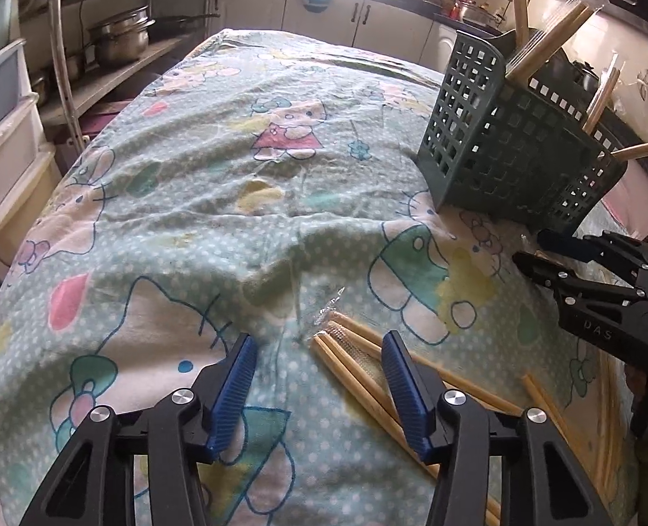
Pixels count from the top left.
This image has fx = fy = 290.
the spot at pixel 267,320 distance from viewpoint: 4.8 in
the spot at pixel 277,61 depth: 13.2 in
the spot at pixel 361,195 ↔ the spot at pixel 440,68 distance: 59.6 in
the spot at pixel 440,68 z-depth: 46.7 in
